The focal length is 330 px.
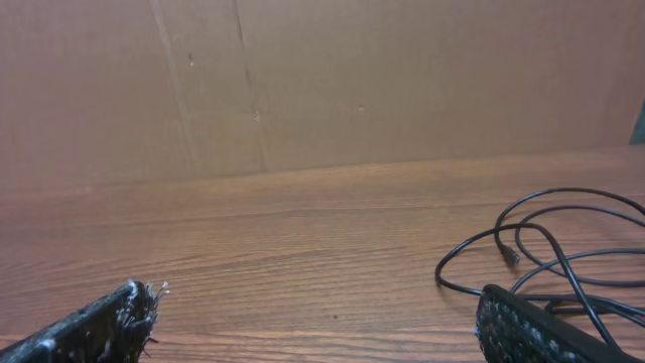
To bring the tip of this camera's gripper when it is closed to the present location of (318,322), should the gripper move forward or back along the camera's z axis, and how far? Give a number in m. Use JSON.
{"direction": "forward", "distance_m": 0.216}

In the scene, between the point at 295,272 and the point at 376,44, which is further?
the point at 376,44

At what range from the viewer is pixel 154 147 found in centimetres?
65.3

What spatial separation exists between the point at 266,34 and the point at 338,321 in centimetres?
45.8

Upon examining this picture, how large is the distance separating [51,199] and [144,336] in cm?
75.8

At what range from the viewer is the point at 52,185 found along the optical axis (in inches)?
28.01

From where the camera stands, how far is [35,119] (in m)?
0.648

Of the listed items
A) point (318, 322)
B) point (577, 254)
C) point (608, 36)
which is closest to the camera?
point (318, 322)

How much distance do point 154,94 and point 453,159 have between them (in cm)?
56.7

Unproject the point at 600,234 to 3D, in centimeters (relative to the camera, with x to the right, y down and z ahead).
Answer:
(32.2, 6.3, 37.1)

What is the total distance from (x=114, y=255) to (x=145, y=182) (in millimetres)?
268

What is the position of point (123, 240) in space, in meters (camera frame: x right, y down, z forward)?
(-0.292, 0.090, 0.483)

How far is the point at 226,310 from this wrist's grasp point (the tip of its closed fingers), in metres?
0.280

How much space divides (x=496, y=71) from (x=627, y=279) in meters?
0.358

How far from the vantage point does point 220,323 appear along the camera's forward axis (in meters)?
0.322

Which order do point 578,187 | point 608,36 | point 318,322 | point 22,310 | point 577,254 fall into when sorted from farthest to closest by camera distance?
1. point 608,36
2. point 578,187
3. point 22,310
4. point 577,254
5. point 318,322

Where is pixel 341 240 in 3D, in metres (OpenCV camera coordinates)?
(0.028, 0.078, 0.422)

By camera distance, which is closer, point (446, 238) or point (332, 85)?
point (446, 238)

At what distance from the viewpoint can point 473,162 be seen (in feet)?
1.898

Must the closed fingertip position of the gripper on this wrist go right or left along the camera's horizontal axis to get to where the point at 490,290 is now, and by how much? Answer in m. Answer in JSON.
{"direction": "right", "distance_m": 0.048}

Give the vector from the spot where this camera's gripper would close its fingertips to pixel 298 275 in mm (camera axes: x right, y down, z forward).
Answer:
(-23, 74, 277)

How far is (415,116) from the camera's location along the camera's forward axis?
1.908 feet

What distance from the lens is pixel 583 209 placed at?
418 mm

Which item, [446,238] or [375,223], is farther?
[375,223]

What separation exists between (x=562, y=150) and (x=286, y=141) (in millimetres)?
501

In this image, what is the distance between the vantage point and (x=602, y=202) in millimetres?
426

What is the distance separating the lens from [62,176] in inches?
27.57
